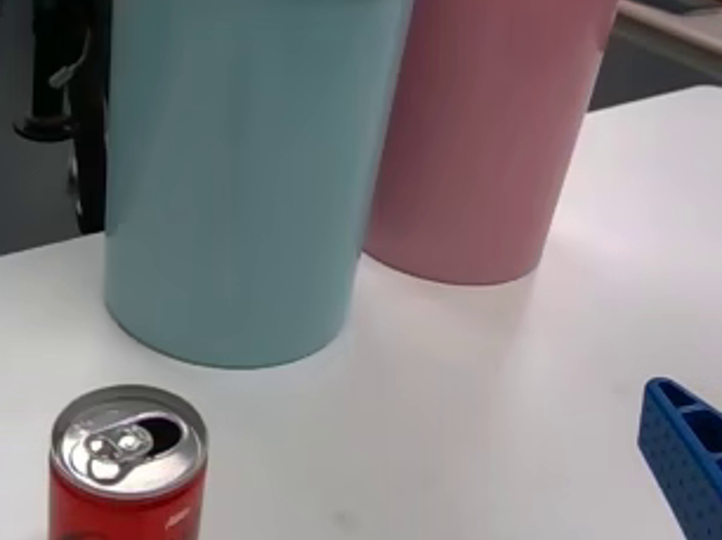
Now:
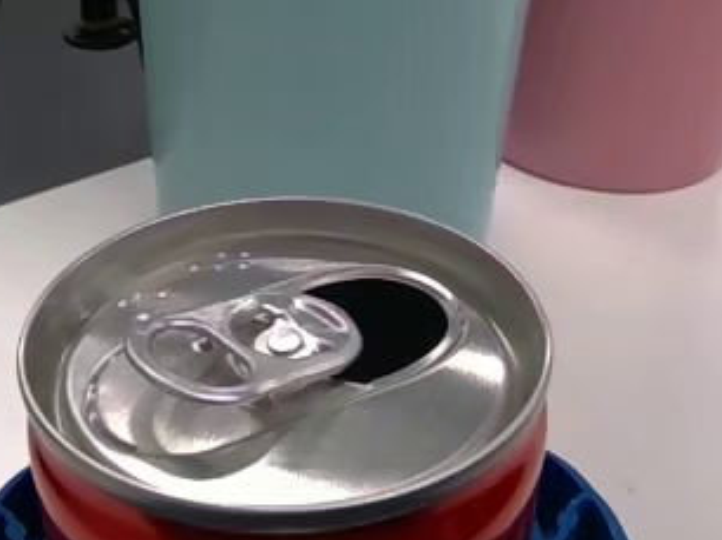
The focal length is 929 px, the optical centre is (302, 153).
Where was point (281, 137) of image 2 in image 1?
[205, 221]
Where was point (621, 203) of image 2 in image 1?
[453, 292]
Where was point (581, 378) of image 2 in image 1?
[404, 409]
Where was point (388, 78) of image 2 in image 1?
[280, 186]
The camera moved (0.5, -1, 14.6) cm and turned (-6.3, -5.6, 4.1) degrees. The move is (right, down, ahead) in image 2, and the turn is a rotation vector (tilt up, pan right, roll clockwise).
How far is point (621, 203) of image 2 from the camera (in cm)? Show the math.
In image 1: (453, 292)
Lens distortion: small
With the camera's turn undone = (453, 292) rotated by (6.3, 5.6, -4.1) degrees = (552, 176)
Parallax in x = 552 − 621 = -69 px
Pixels from centre = 552 − 302 = 250 px
Depth = (focal length × move right − pixels from centre × move ahead) ÷ parallax = (929 × 0.5 − 250 × 14.6) ÷ (-69) = (464.5 − 3650) ÷ (-69) = -3185.5 ÷ (-69) = 46.2 cm
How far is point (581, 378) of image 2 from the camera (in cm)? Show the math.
In image 1: (404, 409)
Lens distortion: small
With the camera's turn undone = (404, 409) rotated by (6.3, 5.6, -4.1) degrees = (508, 294)
Parallax in y = 294 − 378 = -84 px
Pixels from centre = 294 − 153 = 141 px
Depth = (focal length × move down − pixels from centre × move ahead) ÷ parallax = (929 × (-1) − 141 × 14.6) ÷ (-84) = (-929 − 2058.6) ÷ (-84) = -2987.6 ÷ (-84) = 35.6 cm
